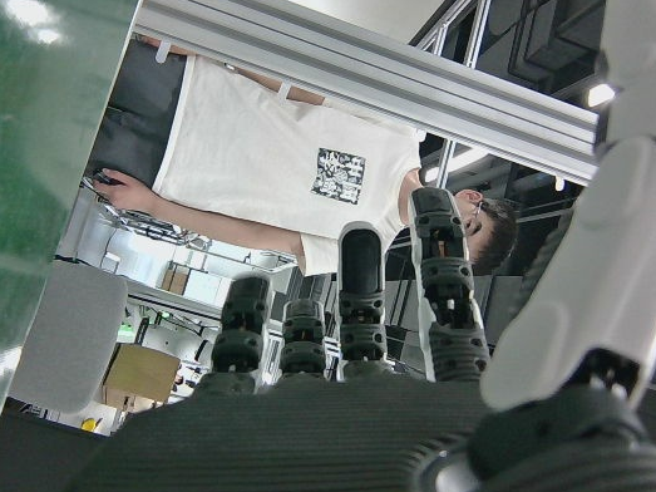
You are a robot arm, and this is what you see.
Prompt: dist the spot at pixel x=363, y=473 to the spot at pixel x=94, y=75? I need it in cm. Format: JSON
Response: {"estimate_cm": 19.8}

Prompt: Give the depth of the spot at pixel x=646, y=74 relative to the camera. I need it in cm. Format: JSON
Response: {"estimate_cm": 9.0}

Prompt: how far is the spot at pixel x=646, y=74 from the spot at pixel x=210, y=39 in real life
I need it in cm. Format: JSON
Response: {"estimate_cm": 42.9}

